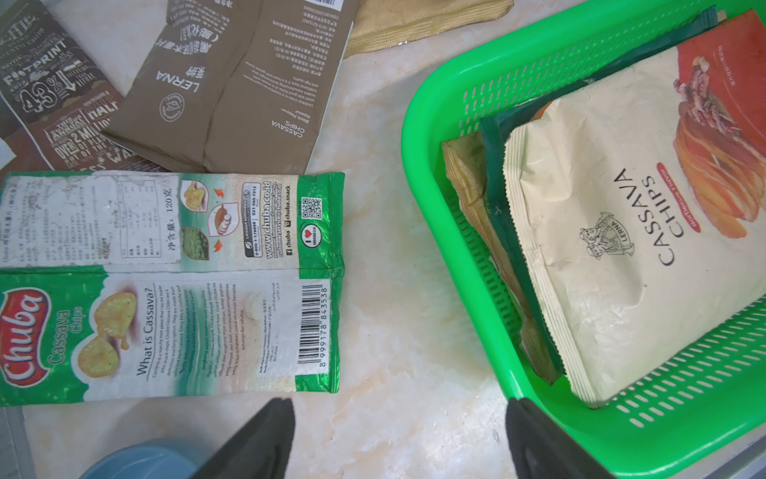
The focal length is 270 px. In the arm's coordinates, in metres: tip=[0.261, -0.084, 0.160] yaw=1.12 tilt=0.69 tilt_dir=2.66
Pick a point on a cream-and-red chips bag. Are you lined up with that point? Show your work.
Cream-and-red chips bag: at (636, 167)
Spot straight below the gripper: (387, 349)
Gap right in the image: about 0.172 m
Gap up in the image: about 0.120 m
Image right, in the arm's axes = (cos(yaw), sin(yaw)) = (cos(1.12), sin(1.12)) = (0.436, 0.900)
Image up, in the arm's axes = (-sin(yaw), cos(yaw)) = (-0.900, 0.436)
Move = gap right * image right + gap up * image up = 0.172 * (0.436, 0.900) + 0.120 * (-0.900, 0.436) = (-0.033, 0.207) m
New position = tip + move = (0.261, -0.084) + (-0.033, 0.207) = (0.228, 0.123) m
Distance to move = sqrt((-0.033)^2 + 0.207^2) = 0.210 m
Lined up (within 0.02 m)? 0.210 >= 0.02, so no
